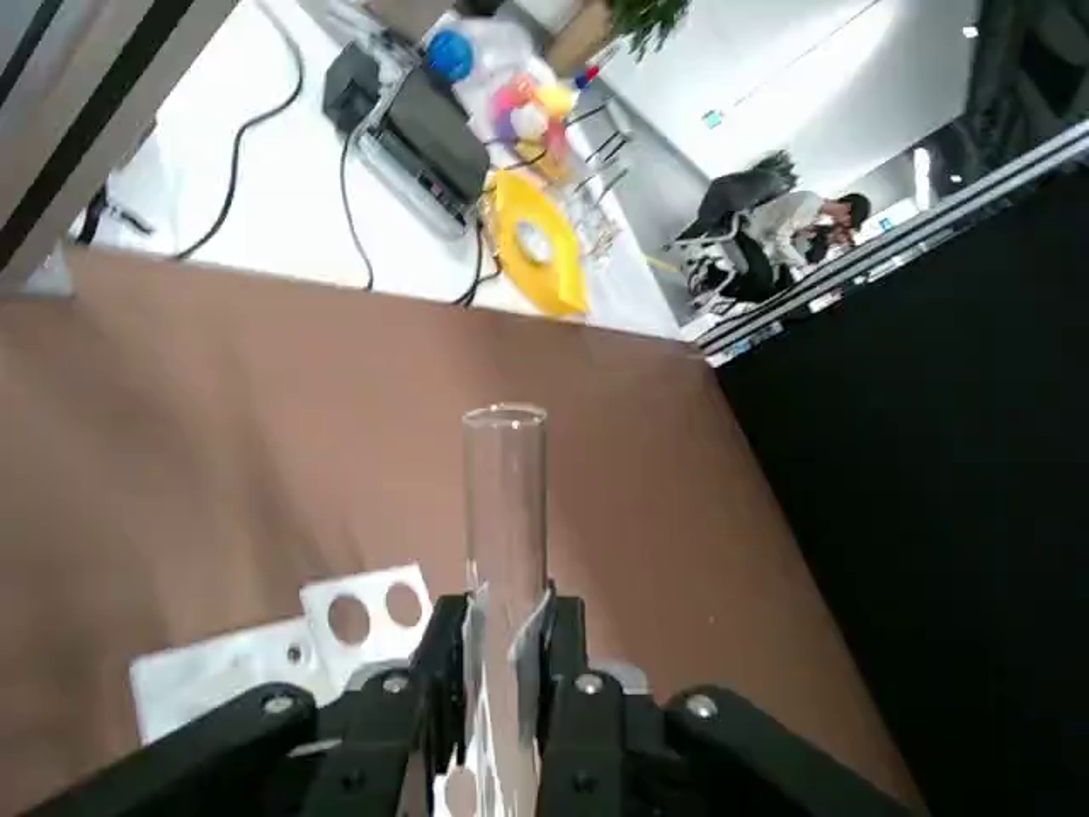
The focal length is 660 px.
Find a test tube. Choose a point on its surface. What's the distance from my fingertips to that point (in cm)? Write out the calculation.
Where the fingertips would meet: pixel (512, 632), depth ≈ 15.6 cm
Test tube: pixel (504, 434), depth ≈ 13.7 cm
Ahead = object depth − fingertip depth = 13.7 − 15.6 = -1.9 cm
Right of the fingertips ≈ -0.1 cm
Down from the fingertips ≈ -4.7 cm
Straight-line distance = √(ahead² + right² + down²) = √((-1.9)² + (-0.1)² + (-4.7)²) = 5.1 cm
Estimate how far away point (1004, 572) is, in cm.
112.0
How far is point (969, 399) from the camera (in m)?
1.141
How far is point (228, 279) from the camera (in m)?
0.452
